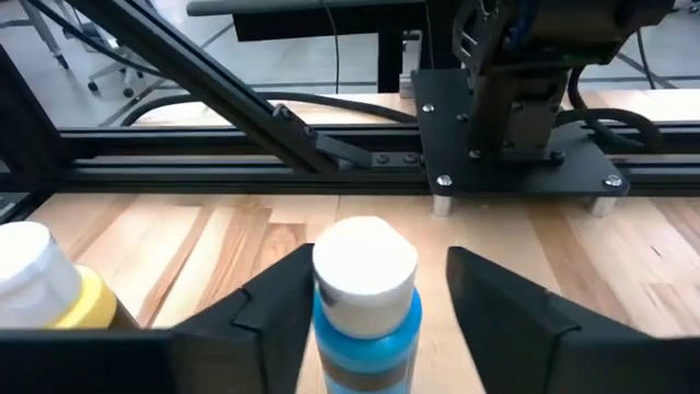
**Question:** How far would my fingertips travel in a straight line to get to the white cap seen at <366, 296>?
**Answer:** 0.027 m in a straight line.

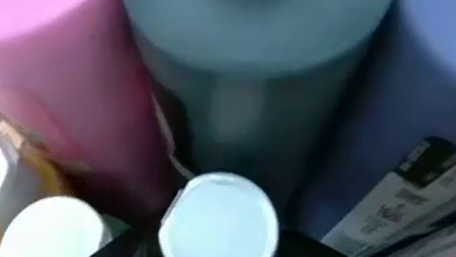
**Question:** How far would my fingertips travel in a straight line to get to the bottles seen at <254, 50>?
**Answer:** 0.053 m in a straight line.

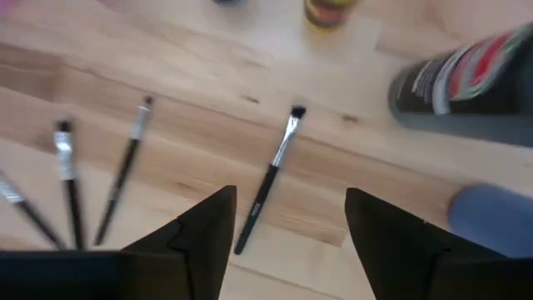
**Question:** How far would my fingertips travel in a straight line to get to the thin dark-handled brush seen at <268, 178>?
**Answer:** 0.111 m in a straight line.

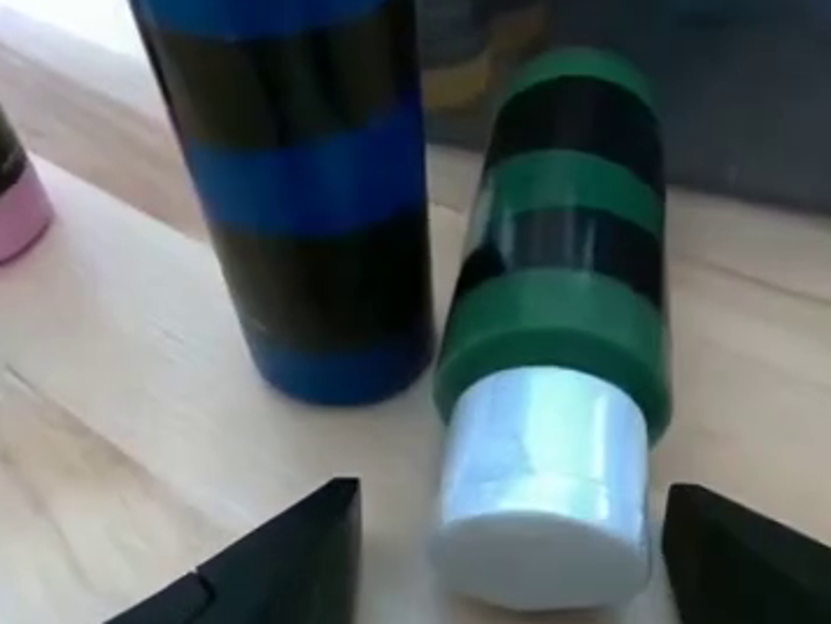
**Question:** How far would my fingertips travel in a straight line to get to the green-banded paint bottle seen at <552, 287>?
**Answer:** 0.032 m in a straight line.

